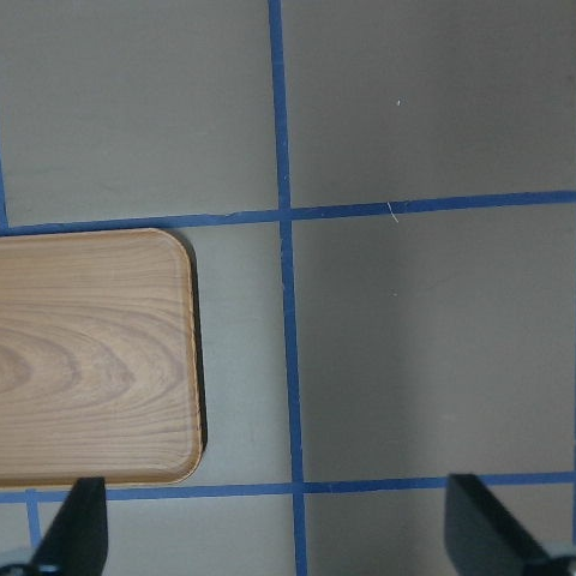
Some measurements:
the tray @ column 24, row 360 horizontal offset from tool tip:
Left: 0.197 m
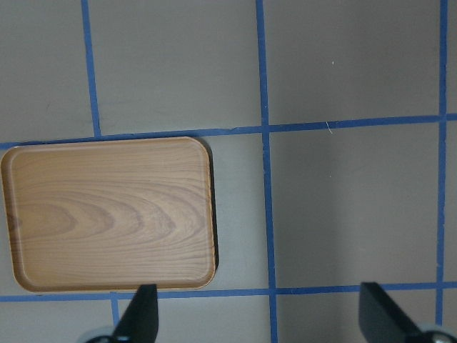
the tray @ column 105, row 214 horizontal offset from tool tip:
Left: 0.202 m
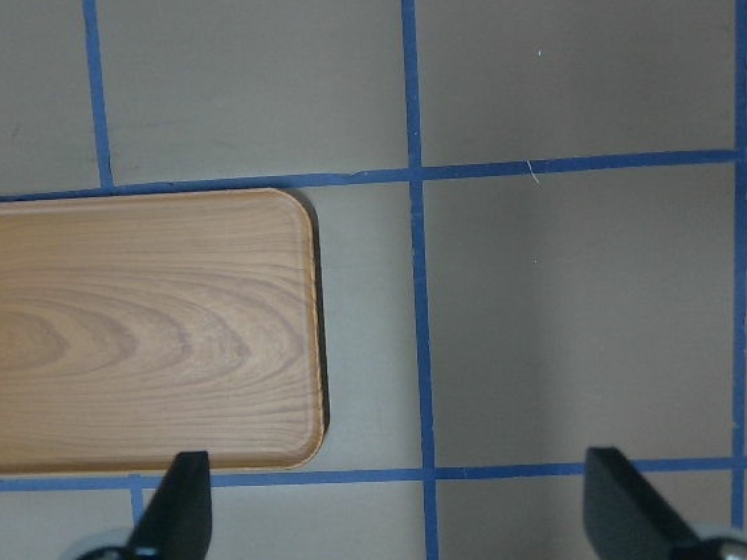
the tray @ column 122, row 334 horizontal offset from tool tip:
Left: 0.196 m
